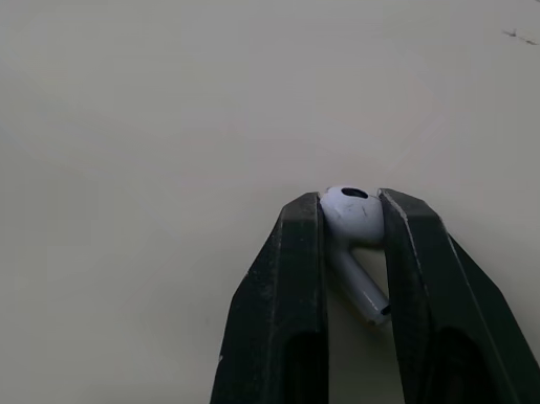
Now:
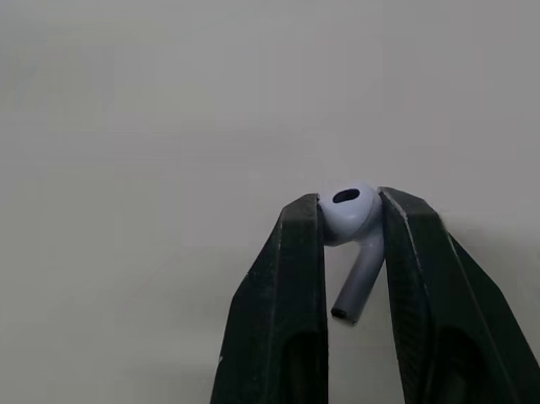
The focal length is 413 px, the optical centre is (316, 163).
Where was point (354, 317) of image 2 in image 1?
moved
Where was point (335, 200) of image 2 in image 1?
moved
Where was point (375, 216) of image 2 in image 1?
moved
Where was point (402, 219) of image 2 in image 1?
on the gripper
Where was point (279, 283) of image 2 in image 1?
on the gripper
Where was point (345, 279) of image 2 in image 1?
moved
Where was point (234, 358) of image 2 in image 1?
on the gripper
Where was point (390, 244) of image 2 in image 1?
on the gripper
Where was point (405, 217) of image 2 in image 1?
on the gripper
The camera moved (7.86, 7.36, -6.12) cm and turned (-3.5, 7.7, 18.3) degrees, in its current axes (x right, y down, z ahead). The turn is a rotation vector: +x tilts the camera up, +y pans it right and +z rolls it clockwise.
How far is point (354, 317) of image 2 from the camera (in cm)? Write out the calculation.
Same point in image 1: it moved, so can't triangulate
Depth ≈ 9.1 cm
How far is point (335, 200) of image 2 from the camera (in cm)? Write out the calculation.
Same point in image 1: it moved, so can't triangulate
Depth ≈ 9.2 cm
